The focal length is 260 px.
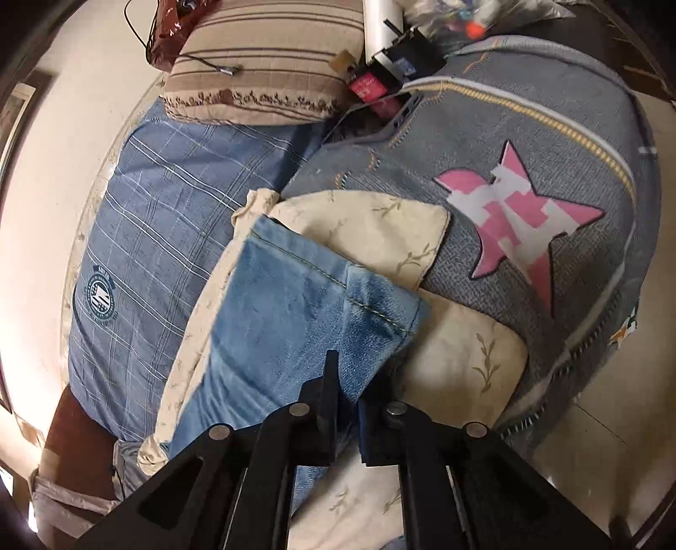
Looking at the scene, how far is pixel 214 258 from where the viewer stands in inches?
18.74

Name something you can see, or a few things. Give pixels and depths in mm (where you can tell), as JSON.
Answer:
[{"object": "striped pillow", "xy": [270, 55]}, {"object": "round crest", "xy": [100, 296]}, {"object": "stitched hem", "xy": [338, 288], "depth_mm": 145}, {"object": "pink packet", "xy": [368, 86], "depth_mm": 251}, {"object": "grey blanket", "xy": [486, 139], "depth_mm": 130}, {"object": "blue checked sheet", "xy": [169, 203], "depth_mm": 436}]

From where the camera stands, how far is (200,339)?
40.4 centimetres

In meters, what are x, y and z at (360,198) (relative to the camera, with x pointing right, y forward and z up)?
(0.013, 0.175, 0.064)

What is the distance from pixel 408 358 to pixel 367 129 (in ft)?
0.824

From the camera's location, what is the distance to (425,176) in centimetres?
14.4

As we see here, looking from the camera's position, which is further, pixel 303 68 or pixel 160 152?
pixel 160 152

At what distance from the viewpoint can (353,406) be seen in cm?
10.1

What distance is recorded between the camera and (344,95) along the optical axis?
29.7cm

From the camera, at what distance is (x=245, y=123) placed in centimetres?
33.2

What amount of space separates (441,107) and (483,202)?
0.124m

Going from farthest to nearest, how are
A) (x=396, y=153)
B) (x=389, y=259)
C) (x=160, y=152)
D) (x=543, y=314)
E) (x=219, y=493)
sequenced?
(x=160, y=152)
(x=396, y=153)
(x=389, y=259)
(x=543, y=314)
(x=219, y=493)

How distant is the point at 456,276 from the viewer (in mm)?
119

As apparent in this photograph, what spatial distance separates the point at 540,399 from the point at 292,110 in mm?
400

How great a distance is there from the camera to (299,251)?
0.164 meters

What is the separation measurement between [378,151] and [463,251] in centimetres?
12.2

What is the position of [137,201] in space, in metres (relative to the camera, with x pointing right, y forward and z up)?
(-0.451, 0.426, 0.196)

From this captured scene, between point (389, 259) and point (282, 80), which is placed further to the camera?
point (282, 80)
